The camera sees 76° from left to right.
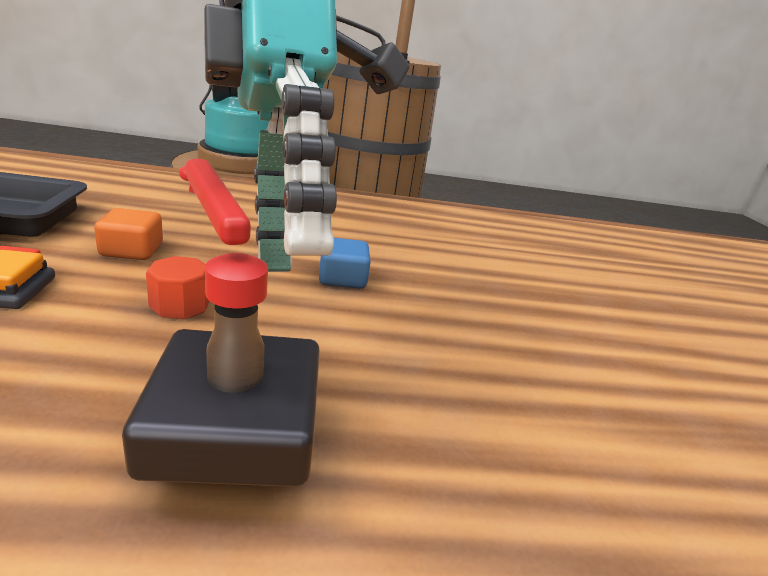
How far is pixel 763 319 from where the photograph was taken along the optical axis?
2.328 feet

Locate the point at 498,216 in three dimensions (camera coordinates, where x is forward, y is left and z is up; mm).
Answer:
(955, -221, 138)

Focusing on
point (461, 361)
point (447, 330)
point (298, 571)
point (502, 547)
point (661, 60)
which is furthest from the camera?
point (661, 60)

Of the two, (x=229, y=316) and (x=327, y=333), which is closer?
(x=229, y=316)

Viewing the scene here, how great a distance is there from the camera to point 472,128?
4.308 metres

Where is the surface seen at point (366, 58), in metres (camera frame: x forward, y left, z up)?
(0.344, 0.012, 0.160)

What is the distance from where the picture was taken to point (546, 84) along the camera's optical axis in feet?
13.721

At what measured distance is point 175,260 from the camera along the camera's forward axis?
0.506m

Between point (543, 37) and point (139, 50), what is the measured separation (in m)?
3.202

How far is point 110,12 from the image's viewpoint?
369.9 centimetres

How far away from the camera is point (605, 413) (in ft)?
1.517

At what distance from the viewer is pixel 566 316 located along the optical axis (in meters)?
0.625

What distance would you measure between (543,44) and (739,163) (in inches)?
90.09

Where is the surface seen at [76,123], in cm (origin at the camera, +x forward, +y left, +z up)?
(404.4, 251.8, 134.7)

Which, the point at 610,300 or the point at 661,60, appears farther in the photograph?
the point at 661,60

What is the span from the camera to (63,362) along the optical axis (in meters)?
0.414

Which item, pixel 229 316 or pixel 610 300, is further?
pixel 610 300

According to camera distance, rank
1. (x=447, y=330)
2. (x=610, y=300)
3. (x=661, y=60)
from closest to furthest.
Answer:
(x=447, y=330)
(x=610, y=300)
(x=661, y=60)

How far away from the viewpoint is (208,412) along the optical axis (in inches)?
11.69

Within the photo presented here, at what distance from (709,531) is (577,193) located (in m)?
4.692

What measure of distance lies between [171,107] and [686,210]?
4.721 meters

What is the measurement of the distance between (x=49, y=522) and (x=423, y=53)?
425.8cm

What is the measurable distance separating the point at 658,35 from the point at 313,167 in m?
4.897
